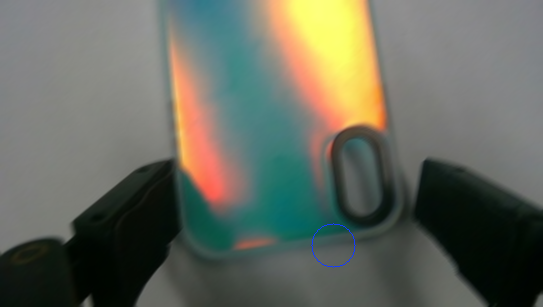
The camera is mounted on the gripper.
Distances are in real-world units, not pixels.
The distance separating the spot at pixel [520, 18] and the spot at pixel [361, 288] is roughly 4.8 inches.
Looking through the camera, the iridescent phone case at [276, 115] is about 4.1 inches away.
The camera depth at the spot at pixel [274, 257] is 3.9 inches.
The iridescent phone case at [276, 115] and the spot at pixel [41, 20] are 3.8 inches apart.
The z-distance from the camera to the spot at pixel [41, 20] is 4.2 inches.
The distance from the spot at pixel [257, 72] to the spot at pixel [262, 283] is 3.0 inches.
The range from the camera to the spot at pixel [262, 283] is 3.9 inches.
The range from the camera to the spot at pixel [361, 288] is 3.9 inches.
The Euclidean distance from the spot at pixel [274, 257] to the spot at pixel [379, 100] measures 2.8 inches.
